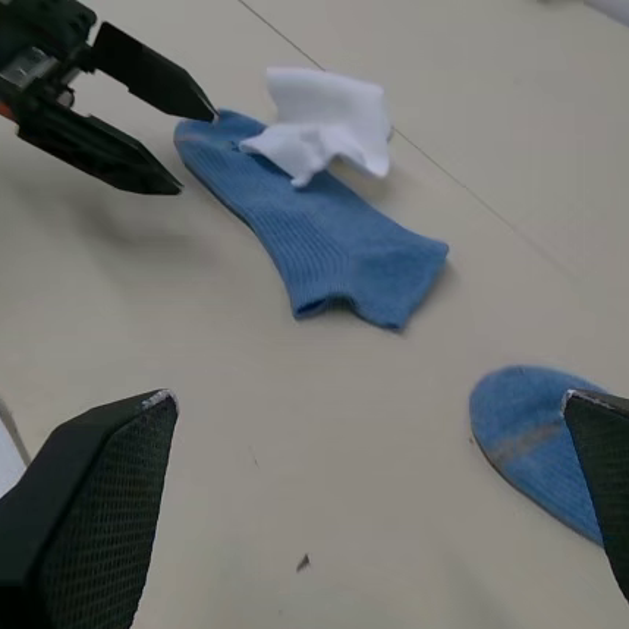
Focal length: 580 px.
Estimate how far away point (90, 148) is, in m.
0.262
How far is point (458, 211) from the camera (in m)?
0.340
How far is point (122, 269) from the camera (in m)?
0.280
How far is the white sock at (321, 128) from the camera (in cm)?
35.3
